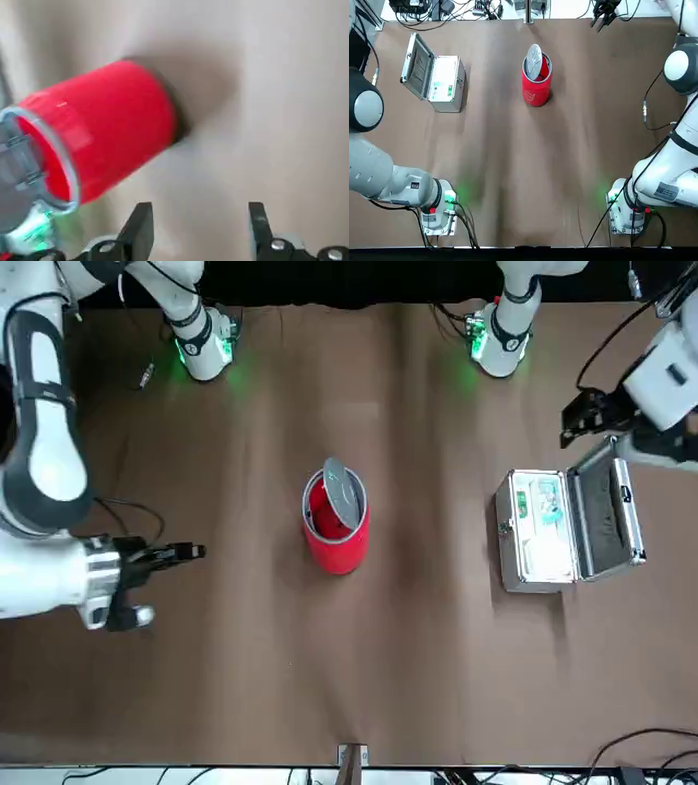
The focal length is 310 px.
Fingertips to the can located at (x=108, y=124), what's the distance?
Answer:
310 mm
